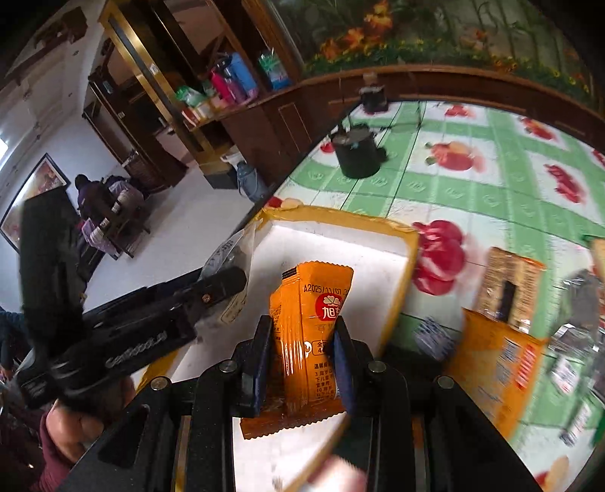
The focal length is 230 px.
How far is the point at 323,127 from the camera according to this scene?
126.5 cm

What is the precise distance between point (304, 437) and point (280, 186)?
312mm

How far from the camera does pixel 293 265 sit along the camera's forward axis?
250 millimetres

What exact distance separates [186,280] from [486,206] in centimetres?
32.0

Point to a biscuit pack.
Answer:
(511,288)

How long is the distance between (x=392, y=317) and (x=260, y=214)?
0.661 feet

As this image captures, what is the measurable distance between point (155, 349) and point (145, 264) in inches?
99.23

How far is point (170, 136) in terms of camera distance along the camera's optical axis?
3.41 metres

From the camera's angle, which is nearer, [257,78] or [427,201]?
[427,201]

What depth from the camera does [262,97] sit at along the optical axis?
3.765 feet

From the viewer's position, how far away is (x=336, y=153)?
291 millimetres

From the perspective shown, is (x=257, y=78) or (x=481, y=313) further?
(x=257, y=78)

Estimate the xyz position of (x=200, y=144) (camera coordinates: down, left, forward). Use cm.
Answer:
(-106.1, 89.1, 178.1)

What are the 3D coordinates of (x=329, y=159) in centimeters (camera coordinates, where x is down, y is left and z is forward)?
(-16.9, -5.0, 35.7)

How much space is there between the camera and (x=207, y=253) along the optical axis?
5.571 ft

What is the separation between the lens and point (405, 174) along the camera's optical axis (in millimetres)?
273

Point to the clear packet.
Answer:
(231, 261)

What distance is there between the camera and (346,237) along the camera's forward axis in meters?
0.24

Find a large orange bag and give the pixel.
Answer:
(495, 371)

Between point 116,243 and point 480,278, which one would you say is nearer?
point 480,278

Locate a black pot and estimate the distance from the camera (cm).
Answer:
(357, 155), 27.3 cm

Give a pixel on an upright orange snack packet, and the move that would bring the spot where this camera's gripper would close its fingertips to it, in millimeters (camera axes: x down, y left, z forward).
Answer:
[314, 322], offset (-9, -6, -28)
